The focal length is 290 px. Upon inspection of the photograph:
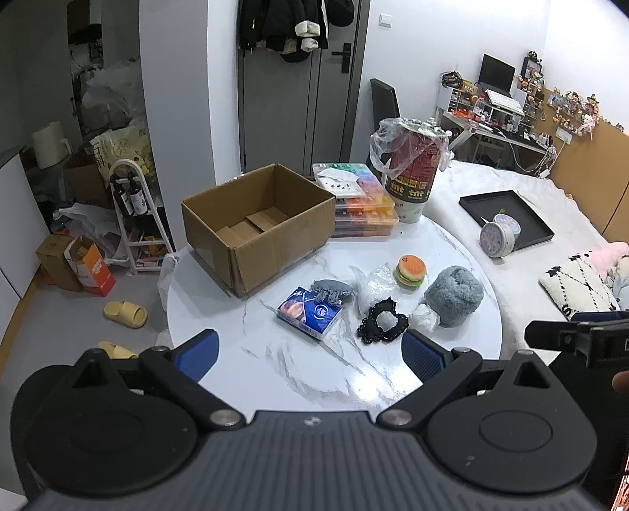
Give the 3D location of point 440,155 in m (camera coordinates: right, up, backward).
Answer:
(0.250, 0.207, -0.502)

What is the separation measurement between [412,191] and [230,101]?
125.3 centimetres

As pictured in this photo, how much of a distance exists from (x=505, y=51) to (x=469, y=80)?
18.00 inches

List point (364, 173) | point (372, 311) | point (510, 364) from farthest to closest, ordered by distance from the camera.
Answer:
point (364, 173)
point (372, 311)
point (510, 364)

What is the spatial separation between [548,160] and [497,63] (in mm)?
844

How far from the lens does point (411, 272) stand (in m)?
0.450

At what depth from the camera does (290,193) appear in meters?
0.539

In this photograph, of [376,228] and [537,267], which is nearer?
[376,228]

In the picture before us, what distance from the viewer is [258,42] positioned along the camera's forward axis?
4.327 feet

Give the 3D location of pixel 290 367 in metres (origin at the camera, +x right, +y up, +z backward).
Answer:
(-0.026, -0.131, -0.350)

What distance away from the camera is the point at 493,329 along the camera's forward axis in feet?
1.338

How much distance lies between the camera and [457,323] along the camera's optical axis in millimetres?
404

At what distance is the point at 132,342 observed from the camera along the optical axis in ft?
3.483

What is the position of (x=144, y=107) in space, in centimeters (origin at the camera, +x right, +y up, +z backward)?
(-71.1, 66.1, -96.4)

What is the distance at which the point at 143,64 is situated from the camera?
71.1cm

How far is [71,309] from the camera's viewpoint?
3.674 feet

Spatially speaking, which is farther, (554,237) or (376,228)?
(554,237)

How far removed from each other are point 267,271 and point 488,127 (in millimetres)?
1867

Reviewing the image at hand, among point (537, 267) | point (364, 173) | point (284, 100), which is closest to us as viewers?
point (364, 173)

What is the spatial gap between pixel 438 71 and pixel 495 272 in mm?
1579

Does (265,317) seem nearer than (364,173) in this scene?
Yes

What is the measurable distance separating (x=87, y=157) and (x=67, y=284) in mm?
736

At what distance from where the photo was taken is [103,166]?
939 mm
